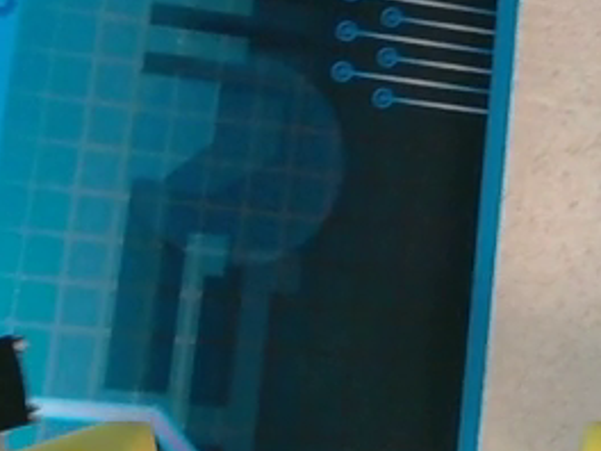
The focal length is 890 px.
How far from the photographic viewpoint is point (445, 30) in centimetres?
78.9

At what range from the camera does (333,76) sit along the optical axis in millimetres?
778

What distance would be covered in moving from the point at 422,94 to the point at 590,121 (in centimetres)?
24.9

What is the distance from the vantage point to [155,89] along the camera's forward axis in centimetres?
76.0

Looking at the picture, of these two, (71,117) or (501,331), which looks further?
(71,117)

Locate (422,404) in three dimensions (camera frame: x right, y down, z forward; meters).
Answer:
(0.106, 0.154, 0.786)

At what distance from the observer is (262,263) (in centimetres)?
77.1

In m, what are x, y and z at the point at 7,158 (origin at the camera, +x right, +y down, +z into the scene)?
(-0.240, -0.056, 0.746)

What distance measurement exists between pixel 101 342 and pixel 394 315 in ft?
0.813

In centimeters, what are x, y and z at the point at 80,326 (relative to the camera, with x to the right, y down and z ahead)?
(-17.9, 8.1, 75.3)

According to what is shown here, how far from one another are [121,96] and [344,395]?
0.317 m

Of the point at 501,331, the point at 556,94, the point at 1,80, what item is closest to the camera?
the point at 556,94

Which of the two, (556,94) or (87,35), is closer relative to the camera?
(556,94)

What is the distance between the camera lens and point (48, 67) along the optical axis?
749 mm

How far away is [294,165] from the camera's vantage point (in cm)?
77.4

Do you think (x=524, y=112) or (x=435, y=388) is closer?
(x=524, y=112)

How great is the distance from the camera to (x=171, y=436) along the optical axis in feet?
2.498

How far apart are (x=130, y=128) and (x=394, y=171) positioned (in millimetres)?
230

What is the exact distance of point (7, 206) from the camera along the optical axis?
0.746m

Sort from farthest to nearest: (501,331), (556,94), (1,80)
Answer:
(1,80) → (501,331) → (556,94)

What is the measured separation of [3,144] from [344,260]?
0.988 ft

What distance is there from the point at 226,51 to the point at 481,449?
15.25 inches

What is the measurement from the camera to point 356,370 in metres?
0.780
